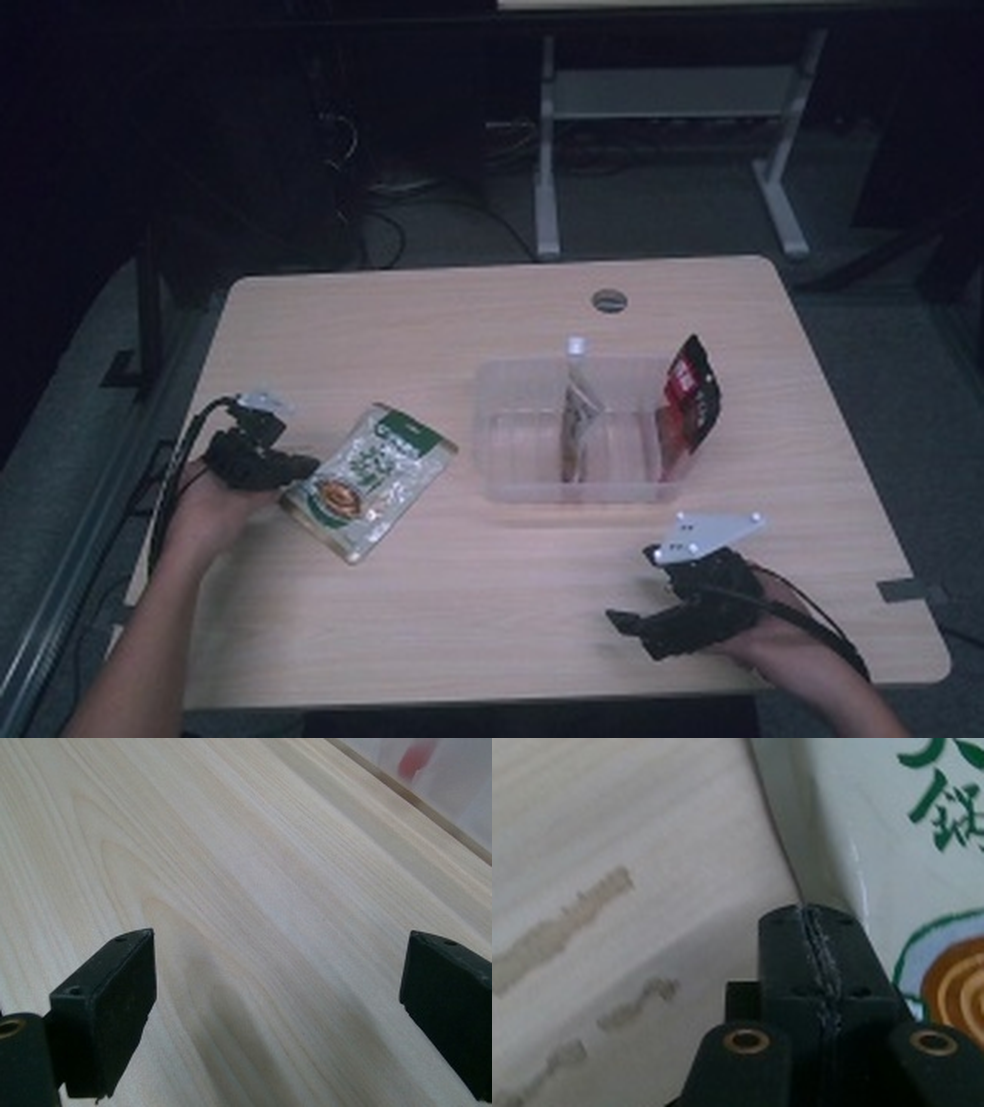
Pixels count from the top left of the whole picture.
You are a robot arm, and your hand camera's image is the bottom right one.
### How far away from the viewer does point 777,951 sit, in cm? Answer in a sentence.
In this image, the depth of point 777,951 is roughly 8.9 cm.

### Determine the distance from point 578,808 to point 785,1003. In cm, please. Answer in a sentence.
The distance separating point 578,808 and point 785,1003 is roughly 8.0 cm.

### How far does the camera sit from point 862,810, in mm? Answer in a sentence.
The estimated depth of point 862,810 from the camera is 127 mm.

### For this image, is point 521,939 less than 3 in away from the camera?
no

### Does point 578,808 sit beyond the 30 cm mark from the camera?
no

